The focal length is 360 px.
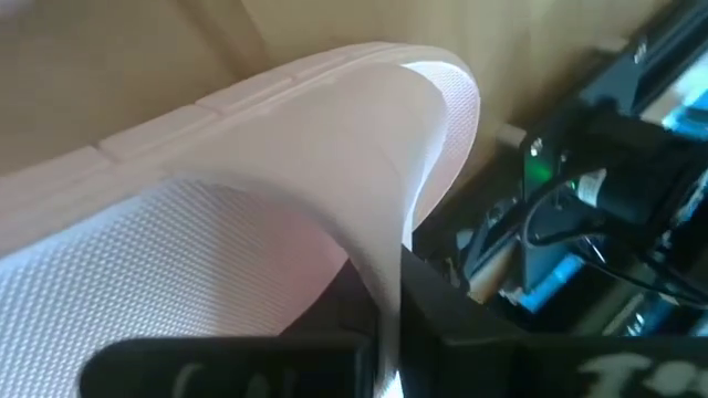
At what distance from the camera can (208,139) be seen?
9.3 centimetres

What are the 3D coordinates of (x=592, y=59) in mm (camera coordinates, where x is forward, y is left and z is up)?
(257, -176, 101)

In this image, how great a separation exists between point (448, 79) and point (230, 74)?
0.088 m

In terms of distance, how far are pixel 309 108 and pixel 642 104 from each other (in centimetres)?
33.3

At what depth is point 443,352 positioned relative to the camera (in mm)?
54

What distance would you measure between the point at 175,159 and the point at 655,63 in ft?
1.179

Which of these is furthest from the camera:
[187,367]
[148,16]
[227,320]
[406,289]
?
[227,320]

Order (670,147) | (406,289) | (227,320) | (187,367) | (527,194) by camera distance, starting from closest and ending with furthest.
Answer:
1. (187,367)
2. (406,289)
3. (227,320)
4. (670,147)
5. (527,194)

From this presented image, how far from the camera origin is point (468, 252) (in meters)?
0.245

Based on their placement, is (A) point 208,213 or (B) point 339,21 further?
(B) point 339,21

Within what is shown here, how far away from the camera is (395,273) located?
8.0 centimetres

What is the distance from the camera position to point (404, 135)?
0.116 m

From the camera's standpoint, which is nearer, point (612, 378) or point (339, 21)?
point (612, 378)

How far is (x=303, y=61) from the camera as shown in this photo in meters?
0.127

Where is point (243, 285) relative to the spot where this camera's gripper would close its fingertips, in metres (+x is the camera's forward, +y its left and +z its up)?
(0.027, 0.052, -0.015)

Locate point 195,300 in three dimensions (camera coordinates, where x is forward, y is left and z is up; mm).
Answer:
(126, 55, -36)

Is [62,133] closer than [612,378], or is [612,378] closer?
[612,378]

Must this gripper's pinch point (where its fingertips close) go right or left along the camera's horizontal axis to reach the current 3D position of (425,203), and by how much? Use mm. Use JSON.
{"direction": "right", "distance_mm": 27}

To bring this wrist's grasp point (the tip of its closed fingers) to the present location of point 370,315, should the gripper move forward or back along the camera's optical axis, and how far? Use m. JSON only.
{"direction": "back", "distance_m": 0.047}

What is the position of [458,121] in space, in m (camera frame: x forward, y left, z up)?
(0.166, -0.050, 0.036)

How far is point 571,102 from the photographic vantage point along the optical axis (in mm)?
232

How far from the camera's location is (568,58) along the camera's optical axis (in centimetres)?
24.0

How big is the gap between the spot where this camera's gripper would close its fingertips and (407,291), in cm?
3.7

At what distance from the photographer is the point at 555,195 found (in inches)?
10.45

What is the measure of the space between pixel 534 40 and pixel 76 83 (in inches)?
8.96

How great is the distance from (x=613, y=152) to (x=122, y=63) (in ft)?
0.862

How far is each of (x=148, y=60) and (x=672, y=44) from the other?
370mm
